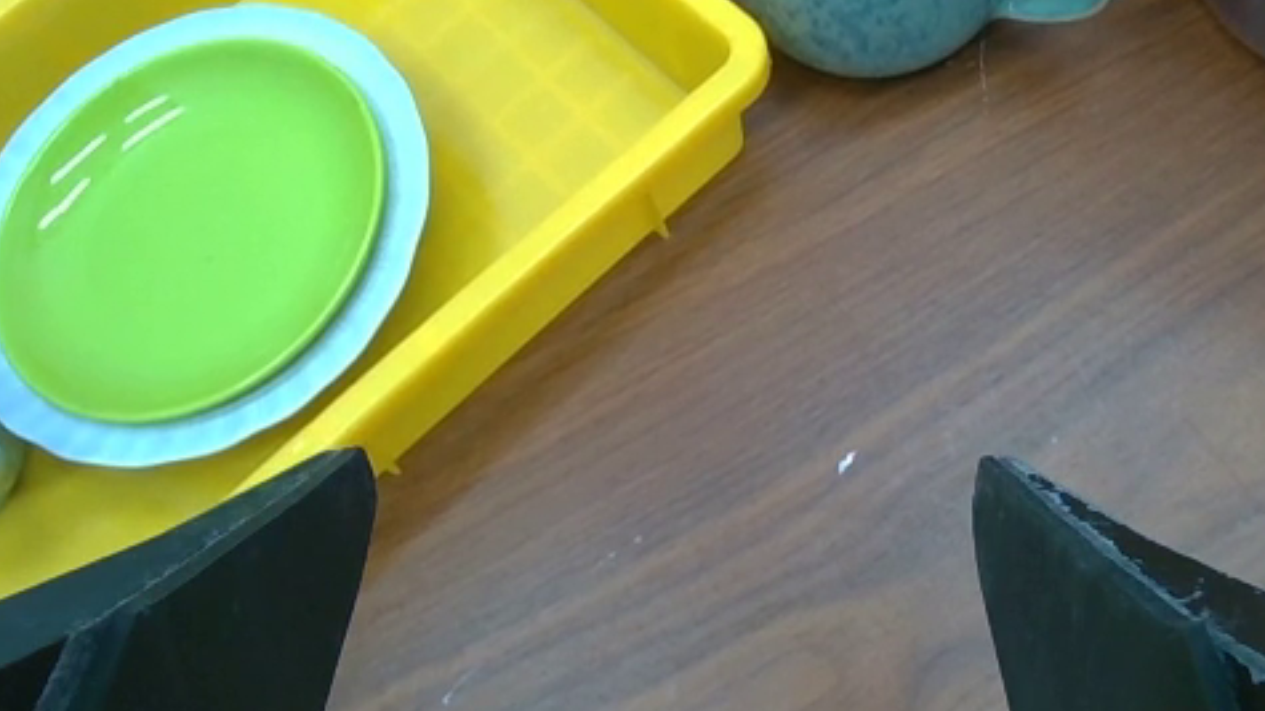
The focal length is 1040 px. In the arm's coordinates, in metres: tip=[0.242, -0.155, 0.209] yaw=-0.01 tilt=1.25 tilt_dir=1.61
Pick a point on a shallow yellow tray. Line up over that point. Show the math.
Shallow yellow tray: pixel (587, 75)
Spot straight below the gripper: (796, 631)
Gap right in the picture ≈ -0.074 m
Gap up in the picture ≈ 0.211 m
Picture right, in the arm's axes = (cos(yaw), sin(yaw)) = (cos(-0.01), sin(-0.01)) = (1.000, -0.010)
Picture up, in the arm's axes = (-sin(yaw), cos(yaw)) = (0.010, 1.000)
Move = gap right × picture right + gap up × picture up = -0.074 × (1.000, -0.010) + 0.211 × (0.010, 1.000) = (-0.072, 0.212) m
Goal = tip + move = (0.242, -0.155) + (-0.072, 0.212) = (0.170, 0.057) m
Distance to move = √((-0.072)² + 0.212²) = 0.224 m
Lined up already (within 0.02 m)? 0.224 ≥ 0.02, so no
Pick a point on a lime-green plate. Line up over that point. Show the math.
Lime-green plate: pixel (190, 227)
Spot straight below the gripper: (796, 631)
Gap right in the picture ≈ -0.209 m
Gap up in the picture ≈ 0.139 m
Picture right, in the arm's axes = (cos(yaw), sin(yaw)) = (cos(-0.01), sin(-0.01)) = (1.000, -0.010)
Picture up, in the arm's axes = (-sin(yaw), cos(yaw)) = (0.010, 1.000)
Move = gap right × picture right + gap up × picture up = -0.209 × (1.000, -0.010) + 0.139 × (0.010, 1.000) = (-0.208, 0.141) m
Goal = tip + move = (0.242, -0.155) + (-0.208, 0.141) = (0.034, -0.014) m
Distance to move = √((-0.208)² + 0.141²) = 0.251 m
Lined up already (within 0.02 m)? 0.251 ≥ 0.02, so no
